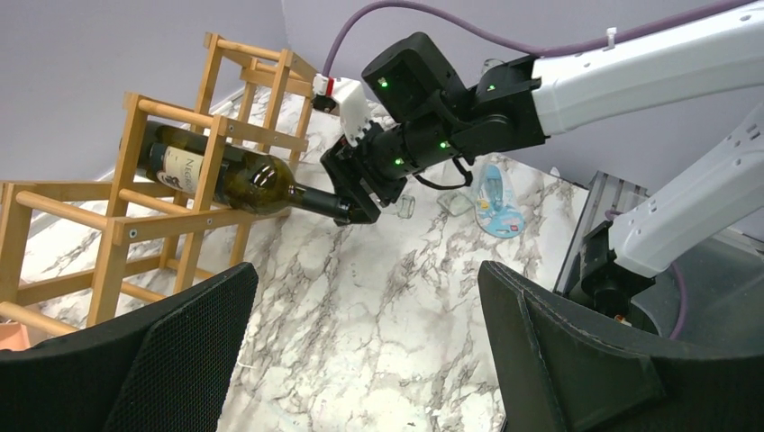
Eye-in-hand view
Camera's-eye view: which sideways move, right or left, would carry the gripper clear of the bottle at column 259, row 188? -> right
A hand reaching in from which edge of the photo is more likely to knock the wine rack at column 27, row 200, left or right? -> left
